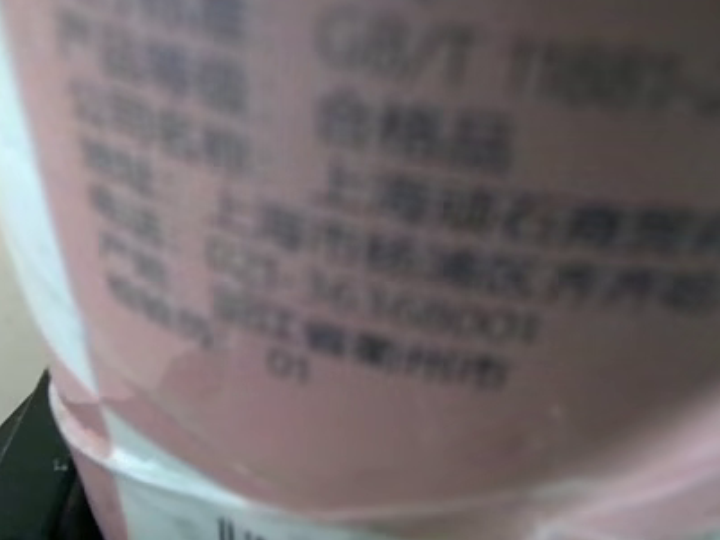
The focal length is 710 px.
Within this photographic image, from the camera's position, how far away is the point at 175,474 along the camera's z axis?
5.3cm

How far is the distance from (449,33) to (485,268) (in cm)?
1.4

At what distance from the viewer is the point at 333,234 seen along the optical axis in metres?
0.044

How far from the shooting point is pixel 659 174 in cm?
4.2

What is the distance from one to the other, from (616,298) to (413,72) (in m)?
0.020

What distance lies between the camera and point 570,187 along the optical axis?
0.042 meters

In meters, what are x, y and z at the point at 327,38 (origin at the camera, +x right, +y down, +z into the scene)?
(-0.002, -0.013, 0.039)

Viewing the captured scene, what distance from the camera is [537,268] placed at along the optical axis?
0.044 metres

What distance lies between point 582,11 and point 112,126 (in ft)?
0.097

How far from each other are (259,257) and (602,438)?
0.091ft

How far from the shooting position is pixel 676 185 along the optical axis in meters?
0.042

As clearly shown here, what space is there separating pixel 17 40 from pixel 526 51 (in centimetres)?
3.3

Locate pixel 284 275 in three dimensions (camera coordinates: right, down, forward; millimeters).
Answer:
(-5, 0, 46)

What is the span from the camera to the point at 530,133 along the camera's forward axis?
4.1 centimetres

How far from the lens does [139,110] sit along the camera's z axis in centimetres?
4.4

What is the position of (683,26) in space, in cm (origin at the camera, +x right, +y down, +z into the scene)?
(1.8, -1.3, 3.9)

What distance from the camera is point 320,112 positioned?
0.041 meters
